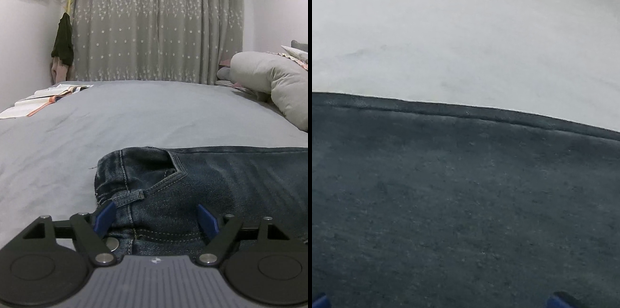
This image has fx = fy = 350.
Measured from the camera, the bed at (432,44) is 440 millimeters away.
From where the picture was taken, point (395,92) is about 319 millimeters away.
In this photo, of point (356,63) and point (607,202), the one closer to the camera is point (607,202).
